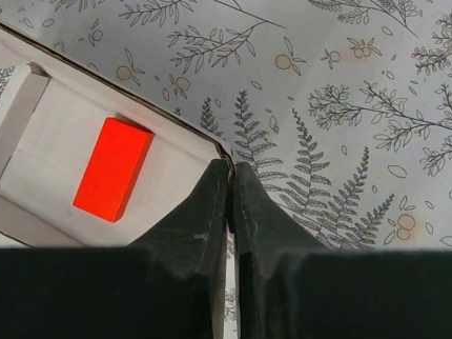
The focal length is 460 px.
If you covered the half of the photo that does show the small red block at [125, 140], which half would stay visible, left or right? right
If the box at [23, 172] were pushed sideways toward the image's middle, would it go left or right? right
